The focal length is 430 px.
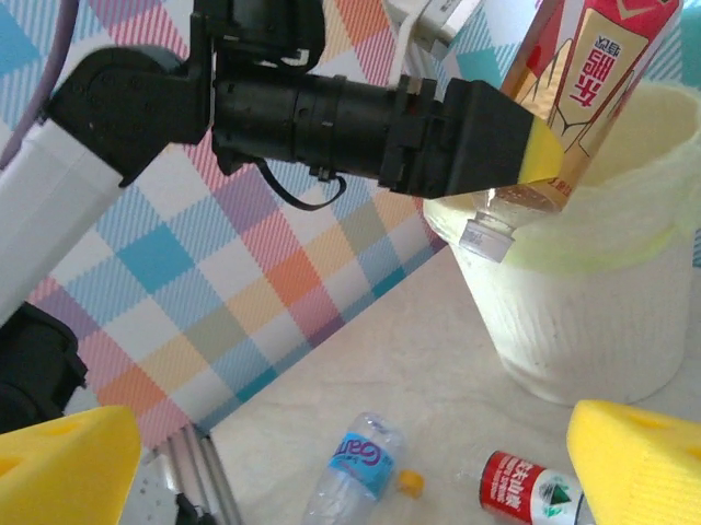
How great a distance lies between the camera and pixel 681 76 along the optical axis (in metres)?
0.50

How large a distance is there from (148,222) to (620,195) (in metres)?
0.62

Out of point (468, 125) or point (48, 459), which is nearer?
point (48, 459)

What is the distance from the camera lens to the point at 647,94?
43.6 centimetres

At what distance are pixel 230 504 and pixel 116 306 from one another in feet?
1.14

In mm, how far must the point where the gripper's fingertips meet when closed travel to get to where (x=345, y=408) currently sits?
606

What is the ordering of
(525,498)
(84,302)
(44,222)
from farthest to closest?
(84,302) → (525,498) → (44,222)

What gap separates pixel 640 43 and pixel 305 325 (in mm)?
720

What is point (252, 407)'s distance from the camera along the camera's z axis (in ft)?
2.50

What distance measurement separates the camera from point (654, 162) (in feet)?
1.06

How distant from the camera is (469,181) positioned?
8.85 inches

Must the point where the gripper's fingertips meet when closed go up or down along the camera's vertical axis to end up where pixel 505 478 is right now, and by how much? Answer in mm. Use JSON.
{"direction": "down", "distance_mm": 178}

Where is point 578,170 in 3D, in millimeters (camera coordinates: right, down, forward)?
(135, -54, 247)

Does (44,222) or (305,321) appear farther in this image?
(305,321)

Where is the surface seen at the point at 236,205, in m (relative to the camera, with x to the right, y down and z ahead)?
(-0.185, -0.100, 0.728)

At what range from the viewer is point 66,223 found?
0.26m

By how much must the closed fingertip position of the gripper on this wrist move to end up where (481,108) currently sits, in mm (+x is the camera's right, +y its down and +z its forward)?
(67, -114, 124)

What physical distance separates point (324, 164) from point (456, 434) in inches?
17.10

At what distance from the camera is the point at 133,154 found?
24.3cm

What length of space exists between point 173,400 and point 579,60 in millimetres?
779

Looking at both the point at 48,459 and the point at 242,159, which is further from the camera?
the point at 242,159

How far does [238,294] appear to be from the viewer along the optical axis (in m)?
0.78

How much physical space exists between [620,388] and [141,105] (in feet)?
1.75

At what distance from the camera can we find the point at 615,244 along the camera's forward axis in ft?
1.12

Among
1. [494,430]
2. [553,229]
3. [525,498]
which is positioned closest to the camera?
[553,229]

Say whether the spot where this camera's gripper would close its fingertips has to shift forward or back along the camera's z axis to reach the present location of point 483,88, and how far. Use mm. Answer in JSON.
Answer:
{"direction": "forward", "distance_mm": 122}

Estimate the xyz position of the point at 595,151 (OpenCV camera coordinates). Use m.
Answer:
(0.145, -0.065, 0.248)
